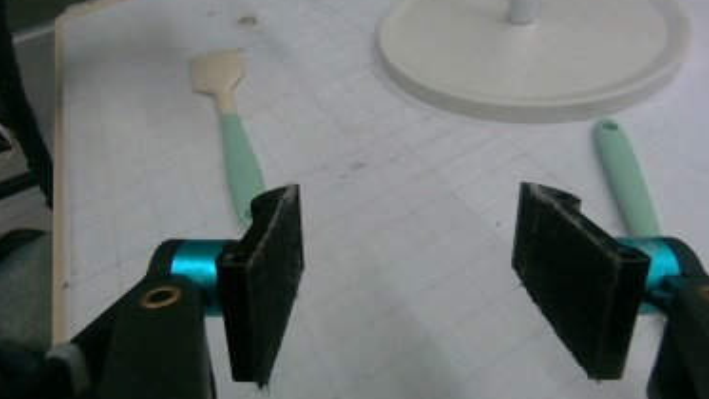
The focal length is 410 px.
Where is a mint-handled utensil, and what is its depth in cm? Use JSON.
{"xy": [620, 162], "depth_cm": 20.0}
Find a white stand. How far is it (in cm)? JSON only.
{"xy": [555, 52], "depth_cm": 26.2}
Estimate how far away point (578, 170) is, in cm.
20.8
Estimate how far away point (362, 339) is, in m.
0.166
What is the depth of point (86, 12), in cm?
47.3
